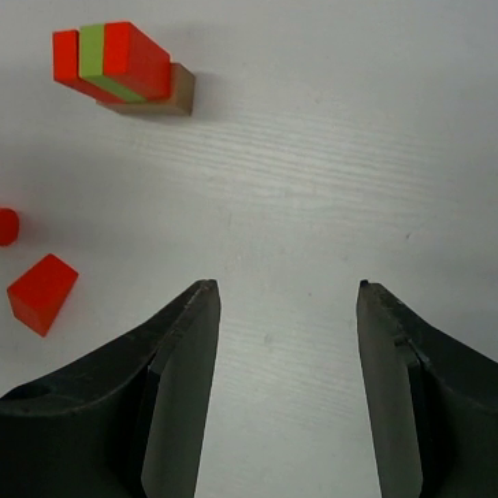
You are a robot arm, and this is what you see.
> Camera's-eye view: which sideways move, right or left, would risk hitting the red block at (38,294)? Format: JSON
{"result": "left"}
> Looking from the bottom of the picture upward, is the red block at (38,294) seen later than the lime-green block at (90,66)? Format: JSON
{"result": "no"}
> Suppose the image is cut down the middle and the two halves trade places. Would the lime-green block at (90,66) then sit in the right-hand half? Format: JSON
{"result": "yes"}
